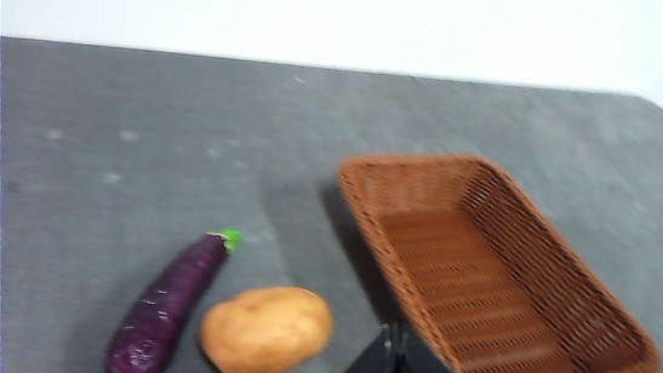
Input: If you cut out the dark purple eggplant and the tan potato and pasted them in a row keeping their left-to-right order, which would be leftmost, the tan potato or the dark purple eggplant?
[A] the tan potato [B] the dark purple eggplant
Output: [B] the dark purple eggplant
Input: Would the dark purple eggplant sit on the right once the photo is rotated through 180 degrees?
[A] yes [B] no
Output: [A] yes
